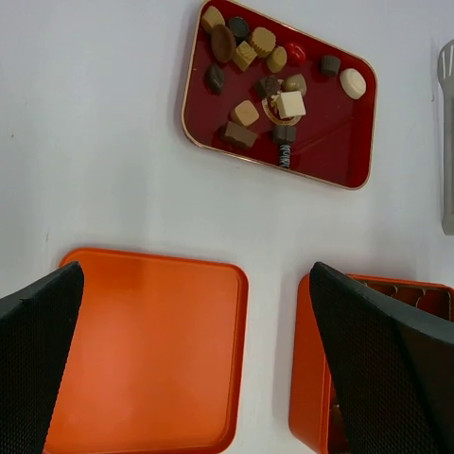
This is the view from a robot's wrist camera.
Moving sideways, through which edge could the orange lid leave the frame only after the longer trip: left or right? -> right
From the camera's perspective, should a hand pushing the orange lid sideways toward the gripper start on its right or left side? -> left
